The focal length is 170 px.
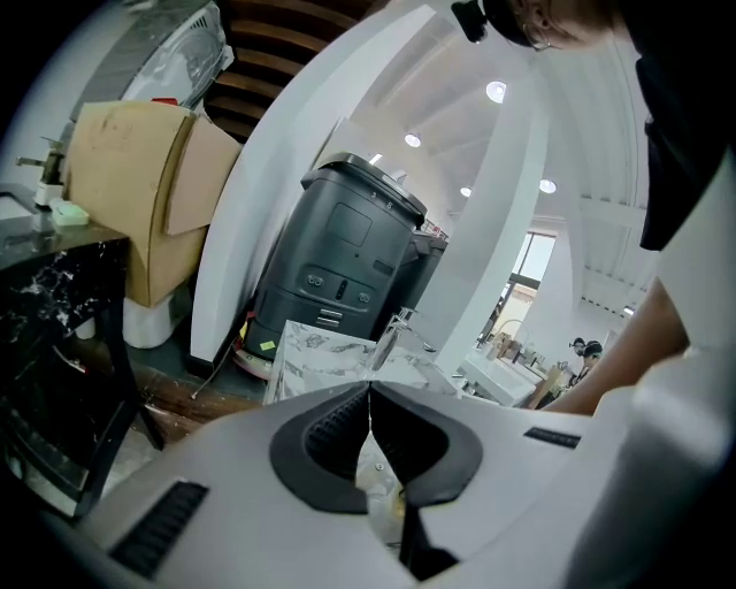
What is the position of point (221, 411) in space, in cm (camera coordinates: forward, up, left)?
(45.7, -42.0, 53.5)

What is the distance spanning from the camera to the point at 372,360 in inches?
15.87

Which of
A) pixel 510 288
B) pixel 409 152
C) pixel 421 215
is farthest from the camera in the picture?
pixel 510 288

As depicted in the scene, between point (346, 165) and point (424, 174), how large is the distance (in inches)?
198.83

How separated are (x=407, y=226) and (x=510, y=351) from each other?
17.129 feet

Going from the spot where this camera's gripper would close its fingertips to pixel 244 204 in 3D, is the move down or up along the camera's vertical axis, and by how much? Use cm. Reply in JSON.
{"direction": "up", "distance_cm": 32.9}

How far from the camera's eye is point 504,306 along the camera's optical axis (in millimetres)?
4878

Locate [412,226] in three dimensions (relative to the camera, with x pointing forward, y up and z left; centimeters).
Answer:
(76.0, 33.0, -20.9)

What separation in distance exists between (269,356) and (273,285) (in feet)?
1.03

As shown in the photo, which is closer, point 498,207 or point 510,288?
point 498,207

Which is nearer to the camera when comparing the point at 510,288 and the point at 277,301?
the point at 277,301

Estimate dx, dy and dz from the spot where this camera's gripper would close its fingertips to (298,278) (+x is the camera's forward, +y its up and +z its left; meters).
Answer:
(0.522, 0.122, 0.268)

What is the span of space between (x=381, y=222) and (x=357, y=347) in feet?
1.66

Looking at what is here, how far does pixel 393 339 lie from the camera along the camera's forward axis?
38.9 centimetres

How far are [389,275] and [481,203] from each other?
20.88 inches

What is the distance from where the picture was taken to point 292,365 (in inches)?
9.56

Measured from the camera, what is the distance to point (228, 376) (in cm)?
60.3

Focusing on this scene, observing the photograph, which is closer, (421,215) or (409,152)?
(421,215)

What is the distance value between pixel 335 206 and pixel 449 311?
582mm

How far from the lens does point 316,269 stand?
2.100 feet

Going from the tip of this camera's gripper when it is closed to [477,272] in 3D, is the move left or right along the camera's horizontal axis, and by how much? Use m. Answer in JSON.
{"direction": "right", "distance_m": 0.397}

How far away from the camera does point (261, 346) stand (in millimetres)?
673

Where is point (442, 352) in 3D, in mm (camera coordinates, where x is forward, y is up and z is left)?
(611, -210, -283)

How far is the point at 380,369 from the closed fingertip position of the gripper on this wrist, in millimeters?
337

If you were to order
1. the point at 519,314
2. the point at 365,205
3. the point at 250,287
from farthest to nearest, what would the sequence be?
the point at 519,314
the point at 250,287
the point at 365,205

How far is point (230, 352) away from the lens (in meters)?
0.65

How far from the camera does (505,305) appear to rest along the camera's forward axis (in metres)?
4.85
